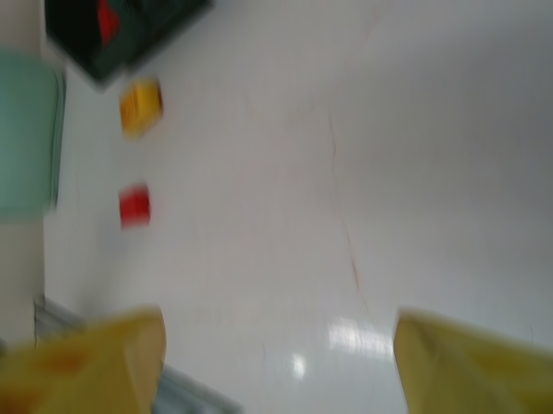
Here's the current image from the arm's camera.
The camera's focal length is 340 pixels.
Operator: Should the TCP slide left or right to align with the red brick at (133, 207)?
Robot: left
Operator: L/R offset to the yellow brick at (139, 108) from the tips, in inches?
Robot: left: 5.5 inches
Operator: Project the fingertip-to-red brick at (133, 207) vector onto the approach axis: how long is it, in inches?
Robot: around 9.7 inches
